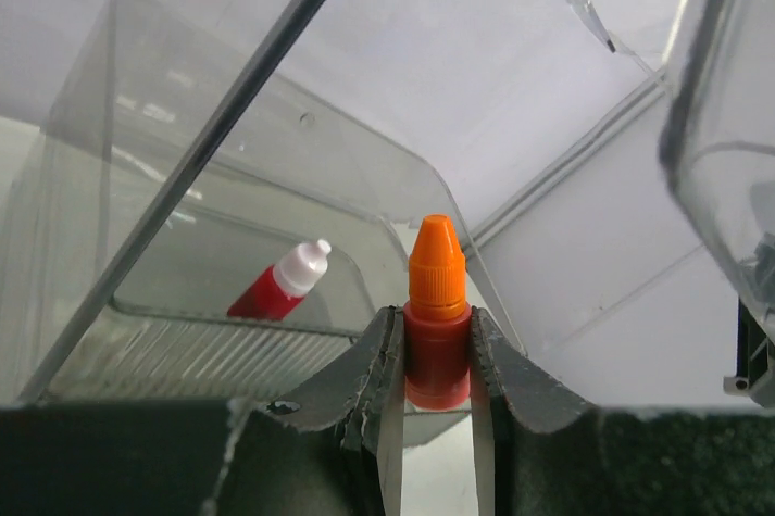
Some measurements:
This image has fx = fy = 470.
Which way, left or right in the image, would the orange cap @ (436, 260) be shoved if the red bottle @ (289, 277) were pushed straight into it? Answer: right
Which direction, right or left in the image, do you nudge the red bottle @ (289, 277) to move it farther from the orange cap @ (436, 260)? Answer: left
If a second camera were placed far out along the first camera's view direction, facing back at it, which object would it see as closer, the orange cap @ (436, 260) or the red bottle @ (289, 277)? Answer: the red bottle
